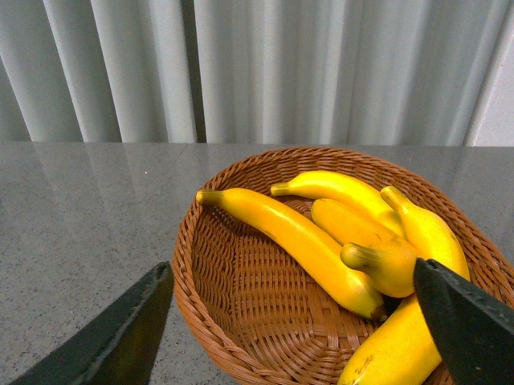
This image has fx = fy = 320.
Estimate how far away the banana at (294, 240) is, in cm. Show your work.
True span ≈ 17.6 cm
Endpoints: (225, 190), (383, 305)
Span in the image = sqrt((383 - 225)^2 + (305 - 190)^2) = 195 px
Distance = focal length * true span / span in the image = 320 * 17.6 / 195 = 28.9 cm
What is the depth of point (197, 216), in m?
0.299
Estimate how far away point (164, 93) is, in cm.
61.9
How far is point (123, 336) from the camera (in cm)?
6.9
